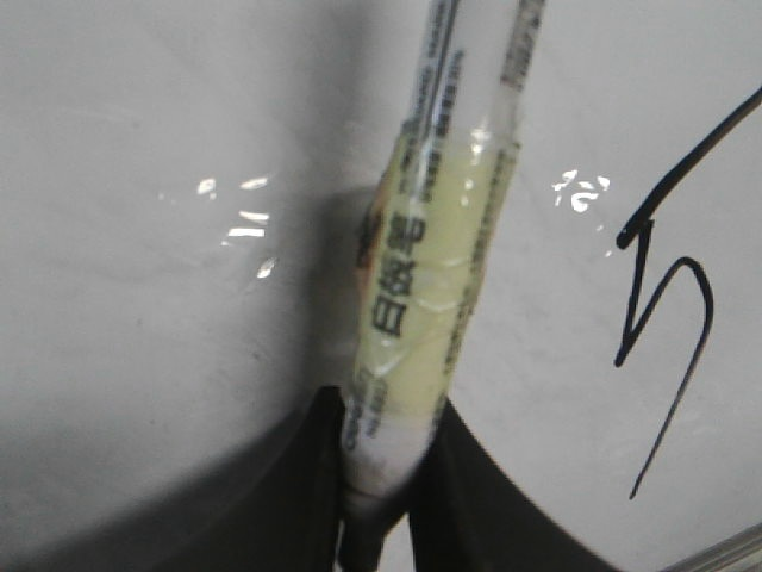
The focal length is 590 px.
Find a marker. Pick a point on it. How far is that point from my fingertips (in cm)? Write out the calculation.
Where the fingertips would meet: at (379, 429), depth ~ 11.6 cm
Marker: at (445, 179), depth ~ 7.8 cm
Ahead = object depth - fingertip depth = 7.8 - 11.6 = -3.8 cm
Right of the fingertips ~ 0.9 cm
Down from the fingertips ~ -4.4 cm
Straight-line distance = sqrt(ahead**2 + right**2 + down**2) = sqrt((-3.8)**2 + 0.9**2 + (-4.4)**2) = 5.9 cm
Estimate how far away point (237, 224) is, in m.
0.107
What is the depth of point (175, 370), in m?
0.107
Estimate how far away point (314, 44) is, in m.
0.108
